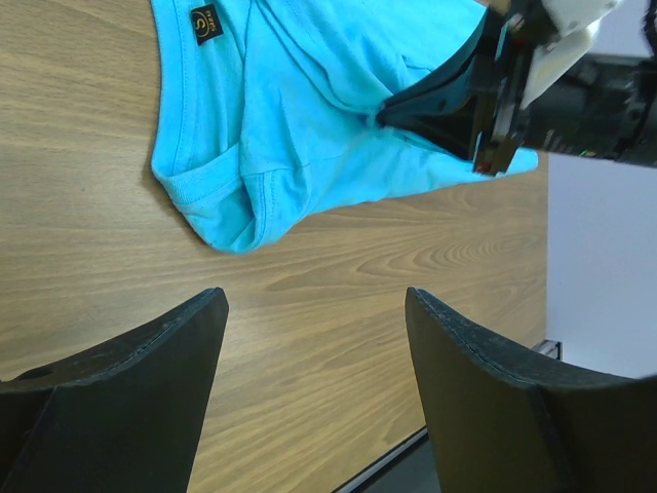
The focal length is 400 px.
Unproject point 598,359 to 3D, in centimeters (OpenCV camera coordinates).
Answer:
(51.9, 20.9, 77.1)

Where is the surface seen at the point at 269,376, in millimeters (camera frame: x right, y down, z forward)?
(-43, 87, 281)

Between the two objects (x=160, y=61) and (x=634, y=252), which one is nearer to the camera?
(x=160, y=61)

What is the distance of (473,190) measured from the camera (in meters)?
0.517

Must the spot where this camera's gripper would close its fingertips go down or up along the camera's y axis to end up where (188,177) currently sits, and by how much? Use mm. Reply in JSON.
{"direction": "up", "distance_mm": 57}

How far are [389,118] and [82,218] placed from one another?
21.6 centimetres

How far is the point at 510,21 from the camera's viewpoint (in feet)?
0.584

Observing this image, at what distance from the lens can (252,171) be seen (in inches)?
9.51

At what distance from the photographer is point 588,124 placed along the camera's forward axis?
0.213 meters

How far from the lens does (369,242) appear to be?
359 millimetres

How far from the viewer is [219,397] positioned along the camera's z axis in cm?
25.2

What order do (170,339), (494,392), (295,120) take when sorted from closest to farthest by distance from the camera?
(494,392) < (170,339) < (295,120)

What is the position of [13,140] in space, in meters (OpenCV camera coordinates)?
(-0.138, -0.049, 0.173)

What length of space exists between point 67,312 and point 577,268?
33.05 inches

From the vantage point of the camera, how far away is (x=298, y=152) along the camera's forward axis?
0.251m

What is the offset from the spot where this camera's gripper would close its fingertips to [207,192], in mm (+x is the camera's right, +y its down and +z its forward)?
(-64, -50, 77)

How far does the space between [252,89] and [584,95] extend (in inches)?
7.39

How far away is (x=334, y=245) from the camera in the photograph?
0.326 metres

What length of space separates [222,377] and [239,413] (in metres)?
0.030

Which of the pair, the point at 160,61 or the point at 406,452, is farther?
the point at 406,452

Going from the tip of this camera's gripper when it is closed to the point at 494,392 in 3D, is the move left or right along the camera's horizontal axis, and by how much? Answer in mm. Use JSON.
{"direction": "right", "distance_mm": 35}

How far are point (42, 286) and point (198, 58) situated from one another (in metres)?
0.148

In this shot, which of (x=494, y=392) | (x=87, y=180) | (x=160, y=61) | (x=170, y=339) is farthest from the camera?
(x=160, y=61)

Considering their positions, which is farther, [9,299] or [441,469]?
[9,299]

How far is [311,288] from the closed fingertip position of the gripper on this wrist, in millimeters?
160

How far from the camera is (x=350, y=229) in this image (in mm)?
339

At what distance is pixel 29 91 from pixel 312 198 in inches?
6.15
